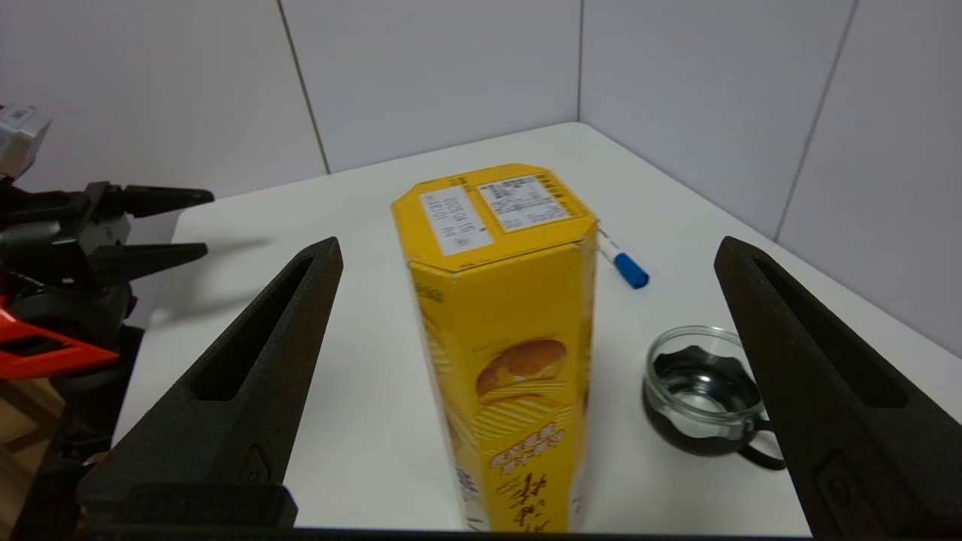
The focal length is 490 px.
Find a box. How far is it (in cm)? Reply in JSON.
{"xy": [496, 226], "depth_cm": 15.0}
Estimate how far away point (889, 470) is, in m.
0.063
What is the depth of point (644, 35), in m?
0.592
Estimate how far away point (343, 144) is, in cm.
67.2
